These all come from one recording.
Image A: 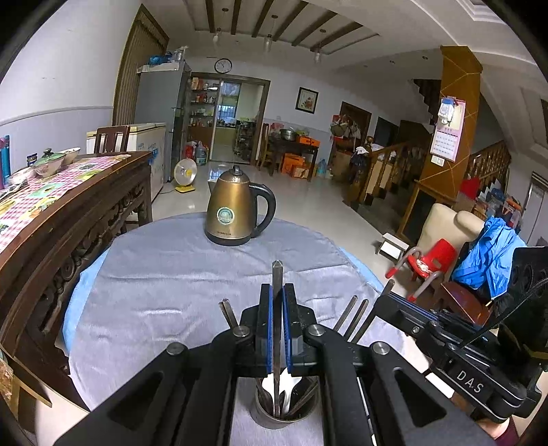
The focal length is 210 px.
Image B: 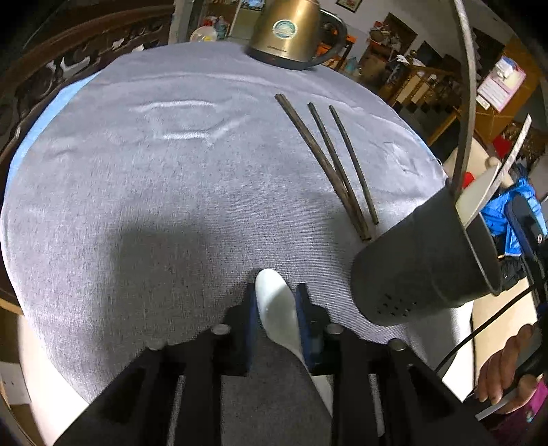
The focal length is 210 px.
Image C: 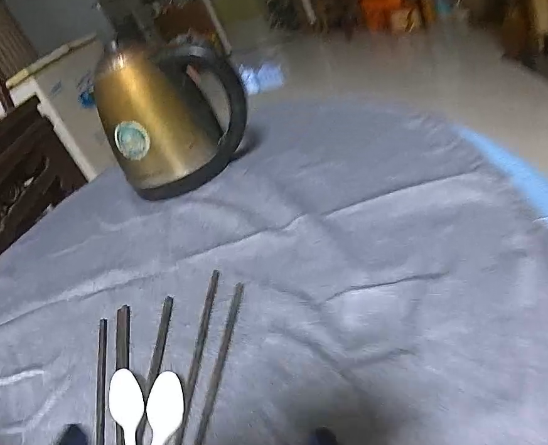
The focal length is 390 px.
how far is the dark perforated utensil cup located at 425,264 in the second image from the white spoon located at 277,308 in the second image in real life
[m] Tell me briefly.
Around 0.090 m.
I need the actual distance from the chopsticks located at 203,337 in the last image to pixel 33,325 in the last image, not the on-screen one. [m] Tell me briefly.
Somewhere around 0.242 m.
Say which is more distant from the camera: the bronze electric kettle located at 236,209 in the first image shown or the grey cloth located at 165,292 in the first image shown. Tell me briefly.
The farther one is the bronze electric kettle.
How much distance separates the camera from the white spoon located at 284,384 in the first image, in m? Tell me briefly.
Somewhere near 0.223 m.
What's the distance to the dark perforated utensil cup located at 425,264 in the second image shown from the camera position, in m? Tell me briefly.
Roughly 0.091 m.
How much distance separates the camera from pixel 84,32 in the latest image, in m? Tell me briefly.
Roughly 2.366 m from the viewpoint.
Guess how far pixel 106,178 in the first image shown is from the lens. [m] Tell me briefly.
Somewhere near 0.467 m.
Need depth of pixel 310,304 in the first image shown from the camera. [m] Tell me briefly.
Roughly 0.487 m from the viewpoint.
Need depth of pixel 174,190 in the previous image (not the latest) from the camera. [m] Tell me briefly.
0.144 m.
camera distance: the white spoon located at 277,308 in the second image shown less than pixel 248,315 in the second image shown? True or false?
false
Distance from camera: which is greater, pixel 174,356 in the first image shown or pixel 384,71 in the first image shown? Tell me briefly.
It's pixel 384,71 in the first image shown.
